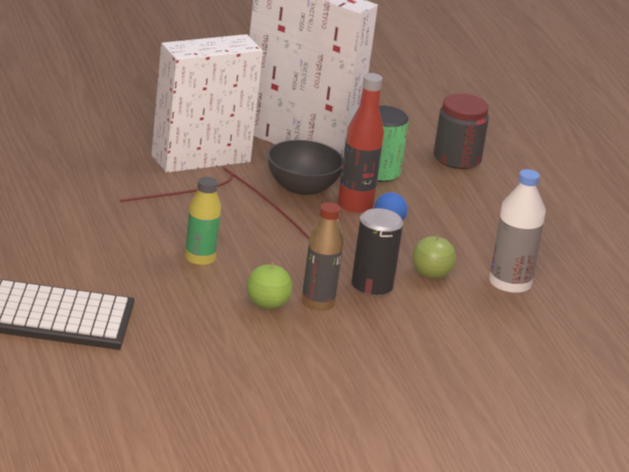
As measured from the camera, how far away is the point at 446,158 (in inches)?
153.63

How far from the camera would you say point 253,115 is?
3.802 meters

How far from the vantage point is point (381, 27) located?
14.396 feet

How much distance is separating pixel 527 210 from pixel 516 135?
22.18 inches

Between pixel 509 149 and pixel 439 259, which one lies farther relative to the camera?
pixel 509 149

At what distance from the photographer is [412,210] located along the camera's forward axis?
3763 millimetres

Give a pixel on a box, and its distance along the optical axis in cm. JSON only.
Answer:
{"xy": [310, 67], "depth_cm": 381.1}

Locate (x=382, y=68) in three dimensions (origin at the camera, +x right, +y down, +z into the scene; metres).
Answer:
(0.126, -0.310, 4.231)

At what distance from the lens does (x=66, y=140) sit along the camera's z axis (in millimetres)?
3841

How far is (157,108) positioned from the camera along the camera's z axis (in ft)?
12.391

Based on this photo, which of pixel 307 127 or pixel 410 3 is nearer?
pixel 307 127

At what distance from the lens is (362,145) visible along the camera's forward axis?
12.053 ft

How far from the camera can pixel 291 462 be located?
3102 millimetres

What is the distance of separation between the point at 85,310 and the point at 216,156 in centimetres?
54.4

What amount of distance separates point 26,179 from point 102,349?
20.15 inches

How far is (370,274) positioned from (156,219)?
0.379 metres

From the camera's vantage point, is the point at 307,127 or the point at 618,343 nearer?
the point at 618,343

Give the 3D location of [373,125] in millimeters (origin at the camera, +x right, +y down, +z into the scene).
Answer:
(94, -177, 3666)
